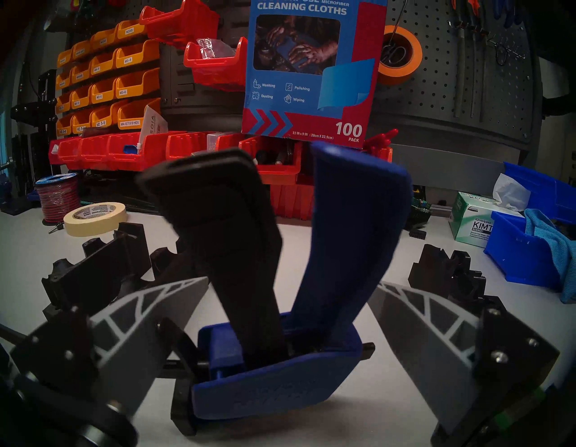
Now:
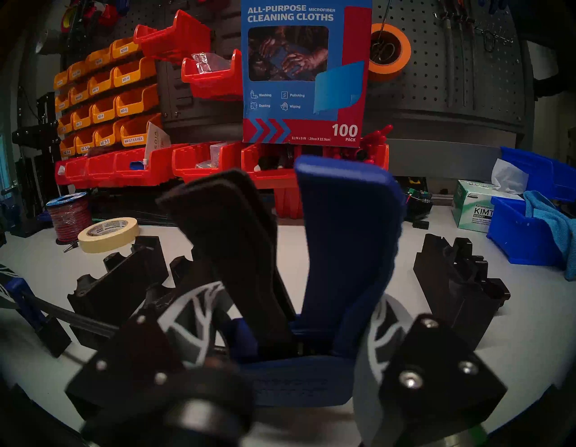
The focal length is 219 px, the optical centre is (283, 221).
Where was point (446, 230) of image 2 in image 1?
[444, 242]
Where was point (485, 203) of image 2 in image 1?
[485, 218]
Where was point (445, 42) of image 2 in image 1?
[457, 52]
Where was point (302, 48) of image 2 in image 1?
[312, 40]
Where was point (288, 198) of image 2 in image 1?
[284, 196]
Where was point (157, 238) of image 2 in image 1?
[141, 226]
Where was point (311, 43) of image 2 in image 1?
[321, 36]
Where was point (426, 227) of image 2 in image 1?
[423, 237]
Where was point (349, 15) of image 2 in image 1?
[363, 11]
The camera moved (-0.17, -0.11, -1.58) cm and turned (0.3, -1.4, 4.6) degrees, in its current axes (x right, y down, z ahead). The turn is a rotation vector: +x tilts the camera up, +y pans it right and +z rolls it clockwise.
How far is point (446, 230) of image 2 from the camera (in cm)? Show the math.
Same point in image 1: (444, 242)
Lens distortion: too large to triangulate
Estimated depth ≈ 38.3 cm
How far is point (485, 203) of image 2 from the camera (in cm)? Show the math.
Same point in image 1: (485, 218)
Lens distortion: too large to triangulate
Estimated depth ≈ 34.9 cm
